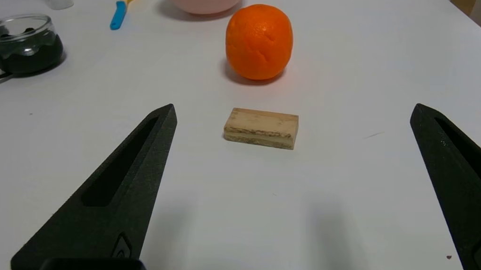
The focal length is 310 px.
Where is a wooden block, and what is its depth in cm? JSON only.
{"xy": [260, 128], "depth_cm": 26.8}
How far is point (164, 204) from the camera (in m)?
0.229
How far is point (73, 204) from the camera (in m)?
0.073
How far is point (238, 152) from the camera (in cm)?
26.8
